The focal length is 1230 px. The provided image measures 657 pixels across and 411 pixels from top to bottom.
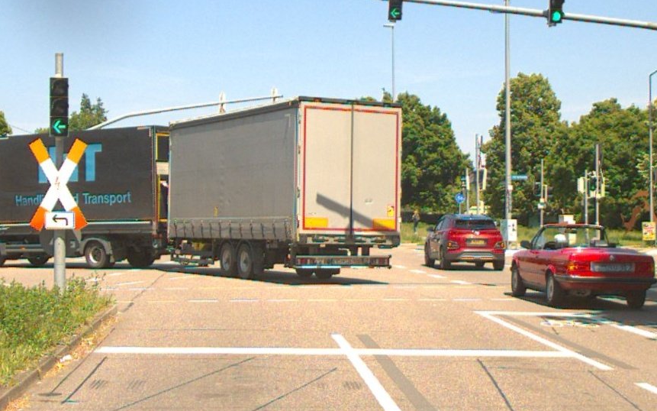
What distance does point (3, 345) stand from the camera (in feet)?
38.7

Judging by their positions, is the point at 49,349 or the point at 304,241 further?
the point at 304,241

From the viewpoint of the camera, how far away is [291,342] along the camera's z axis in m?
14.5

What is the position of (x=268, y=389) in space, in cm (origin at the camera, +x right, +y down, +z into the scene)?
(-52, 152, 1069)

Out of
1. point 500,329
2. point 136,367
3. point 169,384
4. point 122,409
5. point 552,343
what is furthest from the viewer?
point 500,329

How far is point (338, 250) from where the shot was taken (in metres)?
27.6

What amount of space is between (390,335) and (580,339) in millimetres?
2333

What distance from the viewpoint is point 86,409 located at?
31.0 feet

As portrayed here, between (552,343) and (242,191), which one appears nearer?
(552,343)

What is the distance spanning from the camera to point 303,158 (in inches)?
1005

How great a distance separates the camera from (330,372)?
11.8 metres

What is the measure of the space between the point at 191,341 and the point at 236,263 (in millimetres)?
14576

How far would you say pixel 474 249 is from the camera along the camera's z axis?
115 feet

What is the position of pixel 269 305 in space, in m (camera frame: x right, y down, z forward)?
(-0.95, 1.53, 19.78)

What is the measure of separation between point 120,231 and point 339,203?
33.1 feet

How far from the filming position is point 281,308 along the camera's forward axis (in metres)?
19.4

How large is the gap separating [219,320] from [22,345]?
16.9ft

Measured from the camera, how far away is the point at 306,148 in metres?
25.2

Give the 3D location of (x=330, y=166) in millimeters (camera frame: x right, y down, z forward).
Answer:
(39, -788, 25786)

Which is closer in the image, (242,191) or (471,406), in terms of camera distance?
(471,406)

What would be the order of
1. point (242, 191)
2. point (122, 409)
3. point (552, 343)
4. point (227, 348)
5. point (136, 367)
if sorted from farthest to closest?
point (242, 191) > point (552, 343) > point (227, 348) > point (136, 367) > point (122, 409)

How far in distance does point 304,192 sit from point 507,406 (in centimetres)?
1585

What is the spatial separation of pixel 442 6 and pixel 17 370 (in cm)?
1574
